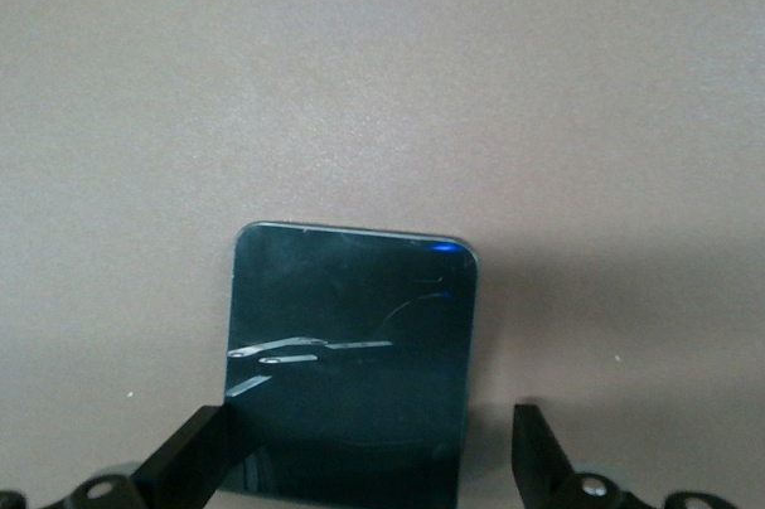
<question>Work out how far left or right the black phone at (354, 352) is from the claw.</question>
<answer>left: 0.5 cm</answer>
